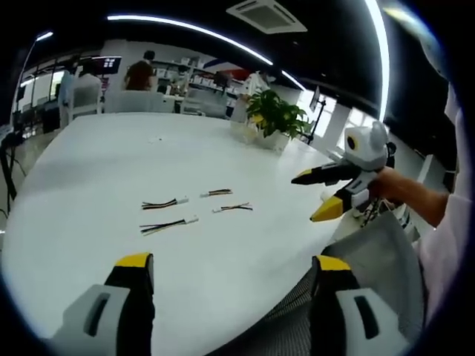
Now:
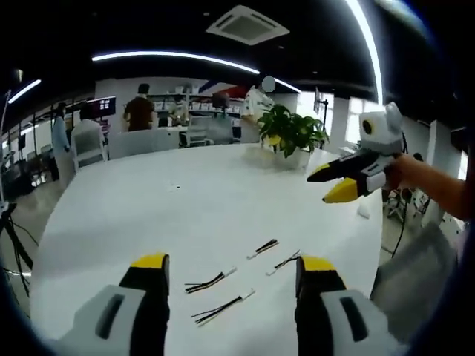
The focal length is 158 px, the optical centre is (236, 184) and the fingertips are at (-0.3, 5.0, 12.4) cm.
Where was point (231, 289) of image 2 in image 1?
[178, 213]
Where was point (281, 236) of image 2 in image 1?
[236, 189]
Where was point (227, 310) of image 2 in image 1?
[171, 228]
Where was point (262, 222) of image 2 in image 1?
[223, 176]
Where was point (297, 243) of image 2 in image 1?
[249, 197]
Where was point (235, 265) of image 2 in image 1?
[187, 196]
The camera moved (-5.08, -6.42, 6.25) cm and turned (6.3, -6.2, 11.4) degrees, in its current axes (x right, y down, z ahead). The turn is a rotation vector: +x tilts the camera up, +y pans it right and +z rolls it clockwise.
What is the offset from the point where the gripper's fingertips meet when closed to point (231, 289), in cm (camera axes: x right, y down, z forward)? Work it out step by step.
Same point in image 1: (178, 213)
Lens distortion: too large to triangulate
Estimated depth ~ 20.3 cm
Right of the camera ~ -0.8 cm
Down from the camera ~ 16.2 cm
From the fingertips = (right, down, depth) - fingertips = (-0.8, 16.2, 20.3) - (-0.3, 5.0, 12.4) = (-0.5, 11.2, 7.9) cm
Between the fingers? no
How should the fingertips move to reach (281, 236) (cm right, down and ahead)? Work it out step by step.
Same point in image 1: (236, 189)
Lens distortion: too large to triangulate
Estimated depth ~ 32.8 cm
Right of the camera ~ 10.1 cm
Down from the camera ~ 11.6 cm
From the fingertips = (right, down, depth) - fingertips = (10.1, 11.6, 32.8) - (-0.3, 5.0, 12.4) = (10.4, 6.6, 20.4) cm
Between the fingers? no
